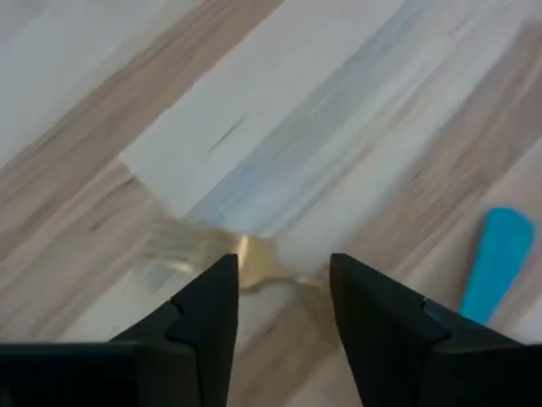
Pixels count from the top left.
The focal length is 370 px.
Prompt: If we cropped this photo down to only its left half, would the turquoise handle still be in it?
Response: no

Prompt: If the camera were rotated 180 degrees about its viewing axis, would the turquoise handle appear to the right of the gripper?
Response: no

